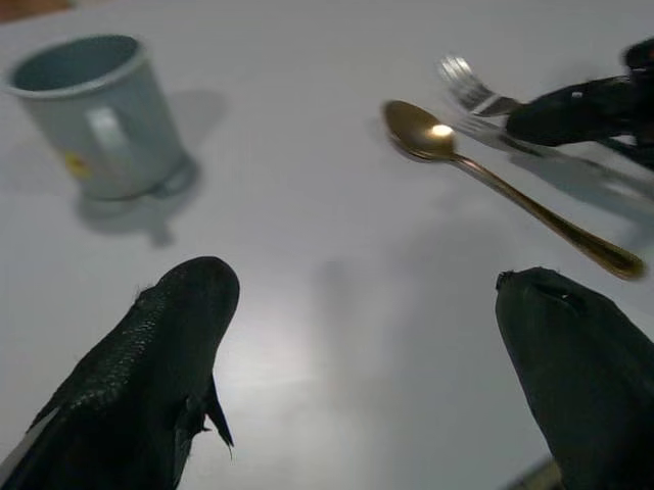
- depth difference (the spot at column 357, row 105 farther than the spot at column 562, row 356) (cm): 27.3
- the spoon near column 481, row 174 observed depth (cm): 28.5
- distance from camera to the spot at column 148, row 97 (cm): 26.0
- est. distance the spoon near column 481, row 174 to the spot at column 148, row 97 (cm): 22.2
